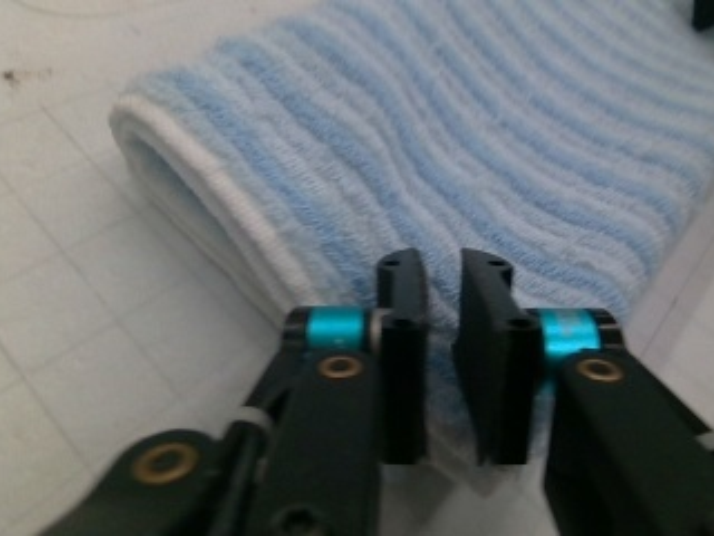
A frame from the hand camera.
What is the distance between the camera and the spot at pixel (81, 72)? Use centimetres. 16 cm
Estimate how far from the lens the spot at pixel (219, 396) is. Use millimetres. 107 mm
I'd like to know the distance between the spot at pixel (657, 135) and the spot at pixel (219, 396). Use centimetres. 17 cm
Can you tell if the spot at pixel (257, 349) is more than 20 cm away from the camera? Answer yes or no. No
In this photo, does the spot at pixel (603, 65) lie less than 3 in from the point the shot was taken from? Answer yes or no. No
